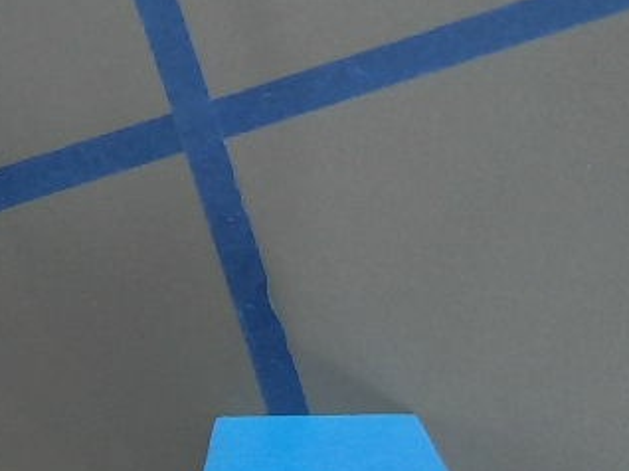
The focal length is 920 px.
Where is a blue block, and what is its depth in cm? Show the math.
Location: (313, 456)
Edges: (207, 458), (437, 453)
Span in the image = √((437 - 207)² + (458 - 453)²) = 230 px
True span ≈ 4.9 cm
Distance = focal length × true span / span in the image = 920 × 4.9 / 230 = 19.6 cm
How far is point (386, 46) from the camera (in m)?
0.22
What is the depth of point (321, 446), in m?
0.20
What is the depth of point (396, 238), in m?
0.22
